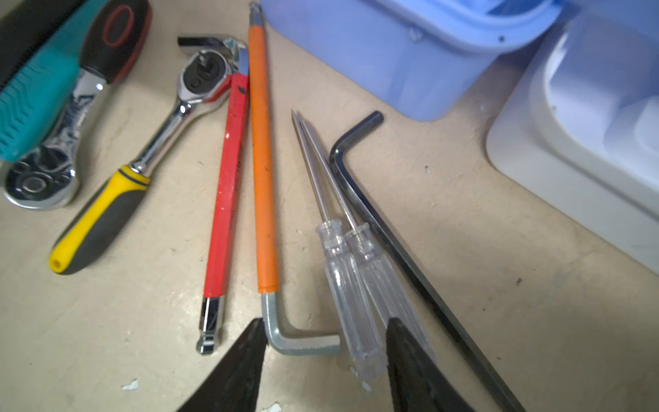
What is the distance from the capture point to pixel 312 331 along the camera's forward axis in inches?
5.10

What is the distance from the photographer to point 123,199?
0.134 meters

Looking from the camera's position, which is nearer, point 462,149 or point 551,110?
point 551,110

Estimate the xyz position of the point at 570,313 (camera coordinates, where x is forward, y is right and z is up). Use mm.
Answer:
(126, 133, -56)

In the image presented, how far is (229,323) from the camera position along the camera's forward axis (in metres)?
0.131

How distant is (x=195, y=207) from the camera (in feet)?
0.471

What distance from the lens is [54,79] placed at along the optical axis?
0.151 meters

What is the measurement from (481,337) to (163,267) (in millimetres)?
184

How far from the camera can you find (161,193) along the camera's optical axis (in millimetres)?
146

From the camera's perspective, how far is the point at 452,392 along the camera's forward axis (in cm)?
6.1

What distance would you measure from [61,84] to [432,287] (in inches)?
10.28

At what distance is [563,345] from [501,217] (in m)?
0.068

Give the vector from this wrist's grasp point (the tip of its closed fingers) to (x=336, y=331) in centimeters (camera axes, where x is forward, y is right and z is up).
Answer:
(3.4, 0.7, -1.6)

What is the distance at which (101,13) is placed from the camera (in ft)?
0.486

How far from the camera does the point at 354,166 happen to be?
5.64 inches

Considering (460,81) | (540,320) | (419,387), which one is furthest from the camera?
(540,320)

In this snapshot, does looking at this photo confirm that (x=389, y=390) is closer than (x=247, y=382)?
No

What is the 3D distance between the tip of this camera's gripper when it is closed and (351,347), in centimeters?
4.3

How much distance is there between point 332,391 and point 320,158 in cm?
12.2

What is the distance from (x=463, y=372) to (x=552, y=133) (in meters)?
0.115

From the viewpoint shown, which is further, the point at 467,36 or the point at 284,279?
the point at 284,279

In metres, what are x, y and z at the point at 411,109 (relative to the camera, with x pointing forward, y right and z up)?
(0.135, 0.050, 0.051)

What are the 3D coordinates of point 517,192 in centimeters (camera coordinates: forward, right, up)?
(13.7, 11.3, 0.6)

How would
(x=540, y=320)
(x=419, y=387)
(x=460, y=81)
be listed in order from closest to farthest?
(x=419, y=387), (x=460, y=81), (x=540, y=320)

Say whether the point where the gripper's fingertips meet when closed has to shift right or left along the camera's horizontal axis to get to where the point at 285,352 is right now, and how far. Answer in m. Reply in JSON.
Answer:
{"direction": "left", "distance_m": 0.021}

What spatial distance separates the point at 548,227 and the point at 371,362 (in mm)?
124

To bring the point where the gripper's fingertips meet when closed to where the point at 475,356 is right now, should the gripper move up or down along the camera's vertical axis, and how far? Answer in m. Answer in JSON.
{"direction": "down", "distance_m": 0.023}
